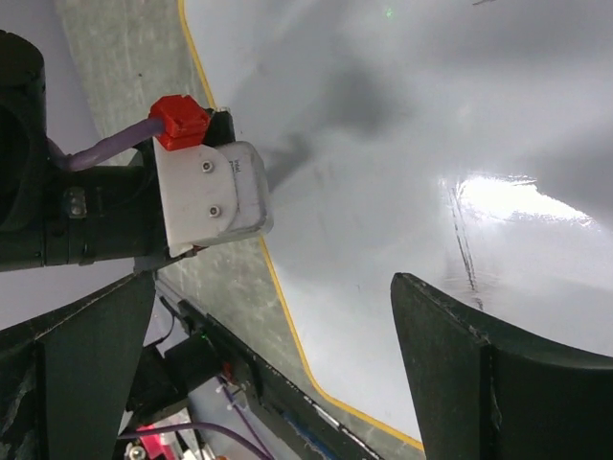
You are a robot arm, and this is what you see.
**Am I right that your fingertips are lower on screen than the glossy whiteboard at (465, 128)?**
yes

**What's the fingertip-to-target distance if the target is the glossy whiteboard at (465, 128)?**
about 102mm

